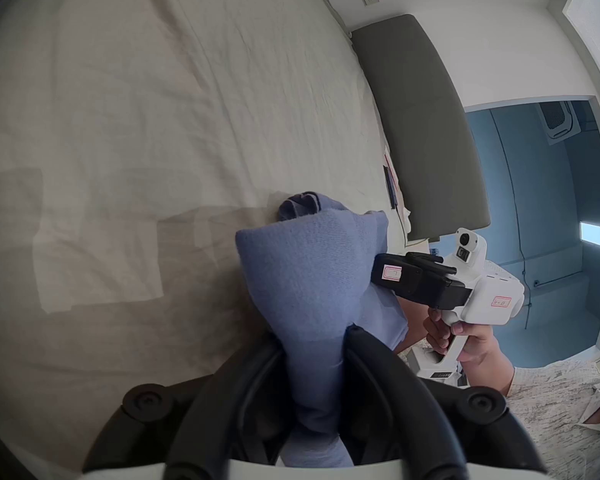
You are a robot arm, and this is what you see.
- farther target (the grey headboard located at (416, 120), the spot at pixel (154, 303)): grey headboard located at (416, 120)
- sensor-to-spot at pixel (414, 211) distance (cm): 103.1
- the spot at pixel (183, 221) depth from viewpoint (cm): 9.0
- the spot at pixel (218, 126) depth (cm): 11.0
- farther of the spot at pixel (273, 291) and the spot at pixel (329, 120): spot at pixel (329, 120)
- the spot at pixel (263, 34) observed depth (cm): 15.5
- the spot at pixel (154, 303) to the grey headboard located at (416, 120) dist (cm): 128.0
